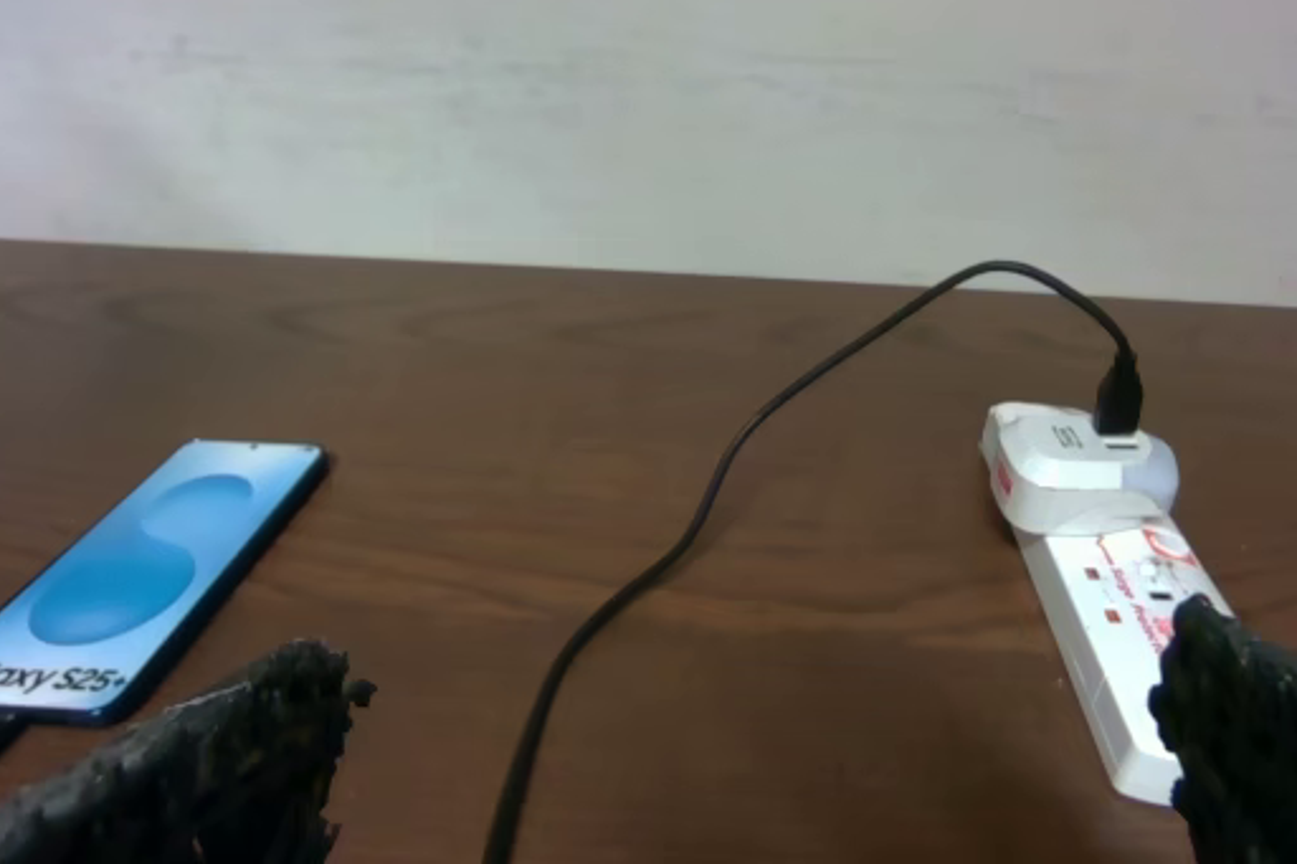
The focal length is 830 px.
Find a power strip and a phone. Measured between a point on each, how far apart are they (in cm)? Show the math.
Power strip: at (1085, 487), depth ≈ 33.6 cm
Phone: at (67, 657), depth ≈ 28.7 cm
Difference in the image plane ≈ 38.4 cm
Depth difference = 33.6 - 28.7 = 4.9 cm
Distance = √(difference in the image plane² + depth difference²) = √(38.4² + 4.9²) = 38.7 cm
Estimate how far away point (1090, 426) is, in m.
0.367
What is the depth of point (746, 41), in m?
0.539
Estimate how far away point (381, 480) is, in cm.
39.4
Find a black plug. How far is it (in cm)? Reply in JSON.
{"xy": [1120, 393], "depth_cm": 34.5}
